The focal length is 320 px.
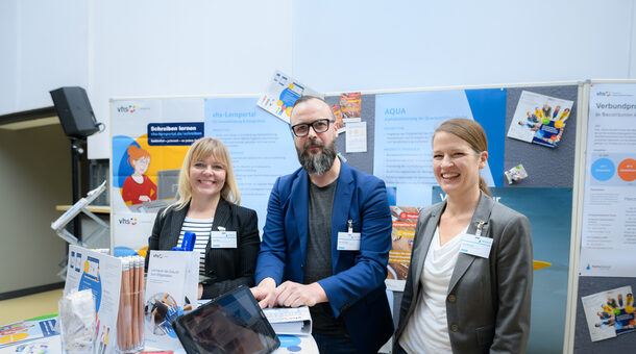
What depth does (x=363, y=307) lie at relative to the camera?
4.26 ft

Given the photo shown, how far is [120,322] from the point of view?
0.81 meters

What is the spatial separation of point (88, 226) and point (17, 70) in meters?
2.26

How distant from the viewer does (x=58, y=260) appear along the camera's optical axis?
5.04 meters

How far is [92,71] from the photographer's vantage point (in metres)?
3.47

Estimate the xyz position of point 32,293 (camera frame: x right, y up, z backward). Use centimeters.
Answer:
(-428, -174, -477)

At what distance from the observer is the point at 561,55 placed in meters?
2.23

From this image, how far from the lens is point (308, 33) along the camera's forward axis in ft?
9.11

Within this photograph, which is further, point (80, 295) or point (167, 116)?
point (167, 116)

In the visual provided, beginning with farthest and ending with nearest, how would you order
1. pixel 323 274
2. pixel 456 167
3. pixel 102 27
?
1. pixel 102 27
2. pixel 323 274
3. pixel 456 167

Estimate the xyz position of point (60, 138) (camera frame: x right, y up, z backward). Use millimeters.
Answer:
(-4122, 610, -5102)

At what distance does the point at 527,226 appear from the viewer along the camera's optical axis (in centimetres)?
103

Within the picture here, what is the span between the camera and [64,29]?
11.9 ft

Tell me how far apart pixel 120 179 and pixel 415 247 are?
2362 millimetres

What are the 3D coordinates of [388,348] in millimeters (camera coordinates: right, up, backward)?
(497, -1211, -2246)

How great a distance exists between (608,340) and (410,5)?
262 cm

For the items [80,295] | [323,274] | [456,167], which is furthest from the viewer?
[323,274]

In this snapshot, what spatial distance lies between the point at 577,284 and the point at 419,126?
1.33m

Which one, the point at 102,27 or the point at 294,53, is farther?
the point at 102,27

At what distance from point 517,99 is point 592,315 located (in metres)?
1.37

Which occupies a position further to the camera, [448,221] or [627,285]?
[627,285]

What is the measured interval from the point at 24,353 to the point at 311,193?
3.31 feet

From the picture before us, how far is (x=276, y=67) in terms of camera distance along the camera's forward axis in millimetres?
2885
